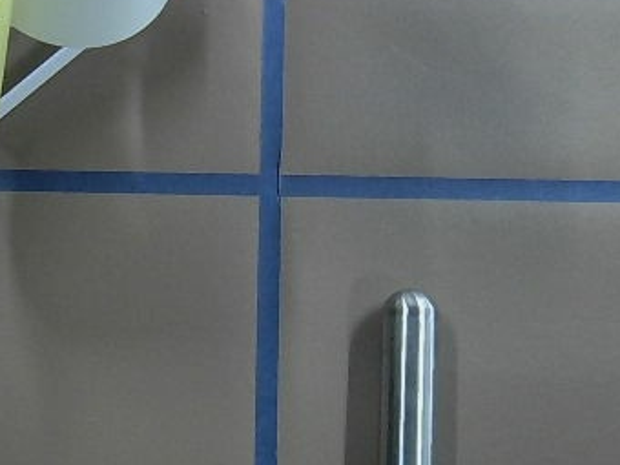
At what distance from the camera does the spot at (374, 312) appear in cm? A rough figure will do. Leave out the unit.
38
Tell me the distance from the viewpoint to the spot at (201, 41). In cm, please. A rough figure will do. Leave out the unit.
39
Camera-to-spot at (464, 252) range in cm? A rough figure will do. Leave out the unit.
39
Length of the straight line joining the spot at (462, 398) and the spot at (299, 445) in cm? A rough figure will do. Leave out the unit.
7
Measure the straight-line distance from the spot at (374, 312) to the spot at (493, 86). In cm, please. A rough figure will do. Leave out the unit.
12
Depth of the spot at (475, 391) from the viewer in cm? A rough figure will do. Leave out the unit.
38
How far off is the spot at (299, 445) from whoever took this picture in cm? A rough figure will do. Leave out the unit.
37
